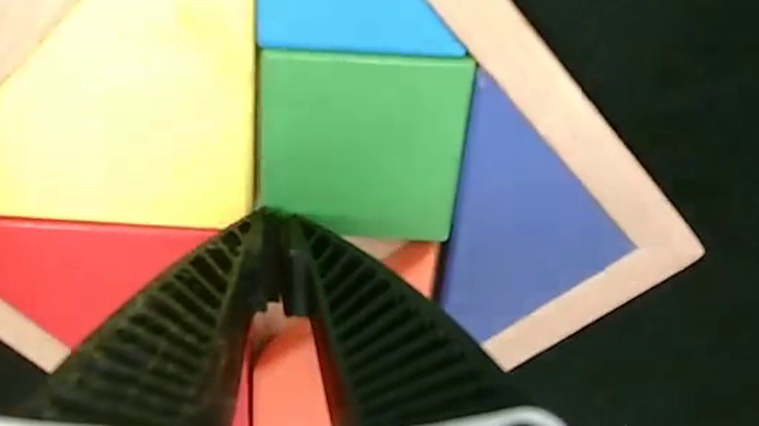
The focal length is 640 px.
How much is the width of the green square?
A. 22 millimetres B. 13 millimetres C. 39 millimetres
C
